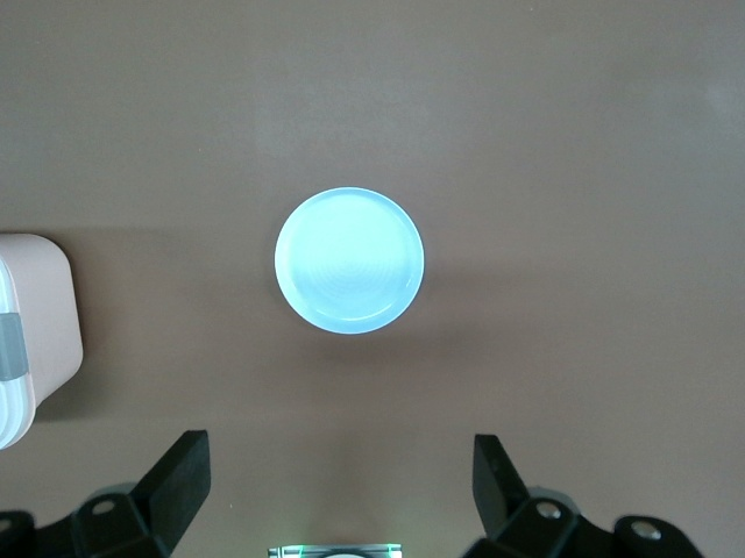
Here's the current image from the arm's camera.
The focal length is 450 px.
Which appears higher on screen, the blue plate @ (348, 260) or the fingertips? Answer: the blue plate @ (348, 260)
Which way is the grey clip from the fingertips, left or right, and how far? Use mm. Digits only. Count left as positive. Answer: +336
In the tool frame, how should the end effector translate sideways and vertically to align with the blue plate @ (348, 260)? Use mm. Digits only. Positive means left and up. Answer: (+19, +37)
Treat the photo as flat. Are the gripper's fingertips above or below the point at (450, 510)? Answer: above
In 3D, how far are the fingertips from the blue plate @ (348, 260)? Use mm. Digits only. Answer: 419
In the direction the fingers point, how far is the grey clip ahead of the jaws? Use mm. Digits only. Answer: 266
